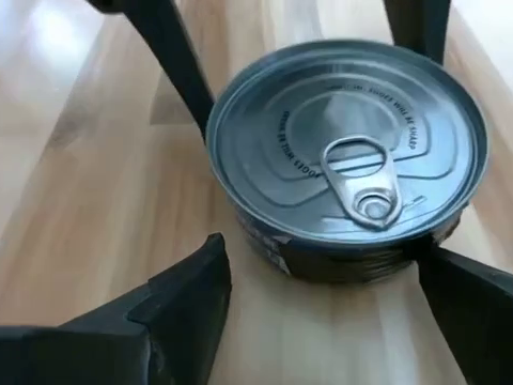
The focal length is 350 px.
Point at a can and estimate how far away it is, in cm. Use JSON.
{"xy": [347, 142], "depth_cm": 10.1}
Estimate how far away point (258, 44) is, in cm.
21.2
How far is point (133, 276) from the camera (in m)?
0.12
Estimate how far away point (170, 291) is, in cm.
7.0
